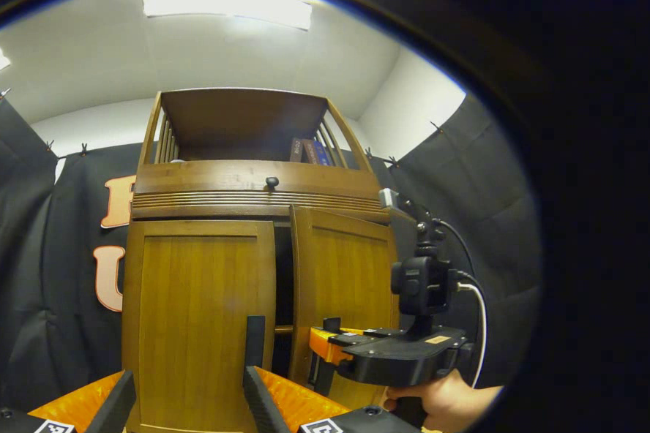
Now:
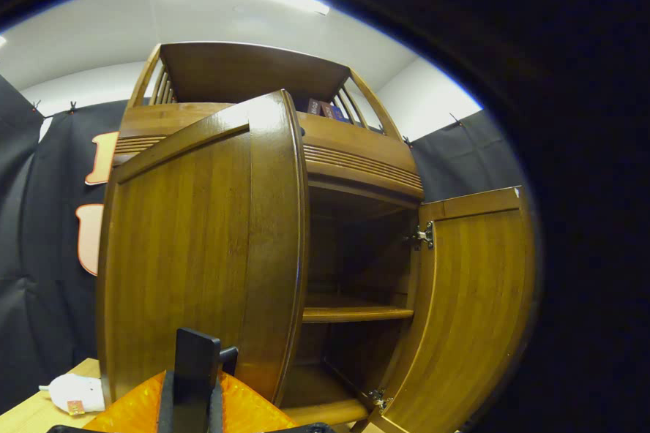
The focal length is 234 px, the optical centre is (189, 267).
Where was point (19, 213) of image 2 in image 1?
[40, 251]
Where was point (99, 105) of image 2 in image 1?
[108, 148]
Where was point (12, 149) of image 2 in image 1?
[31, 189]
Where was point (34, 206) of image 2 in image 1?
[54, 245]
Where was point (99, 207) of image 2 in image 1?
[115, 250]
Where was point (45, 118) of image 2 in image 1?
[58, 158]
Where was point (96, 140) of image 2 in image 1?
[108, 184]
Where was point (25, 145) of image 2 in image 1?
[43, 185]
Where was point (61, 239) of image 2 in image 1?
[78, 276]
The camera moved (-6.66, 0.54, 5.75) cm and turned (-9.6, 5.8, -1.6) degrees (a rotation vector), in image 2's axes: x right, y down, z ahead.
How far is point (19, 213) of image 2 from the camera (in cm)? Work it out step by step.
Same point in image 1: (40, 251)
Lens distortion: too large to triangulate
Estimated depth ≈ 84.0 cm
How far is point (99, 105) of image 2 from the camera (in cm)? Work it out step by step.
Same point in image 1: (108, 148)
Lens distortion: too large to triangulate
Estimated depth ≈ 89.6 cm
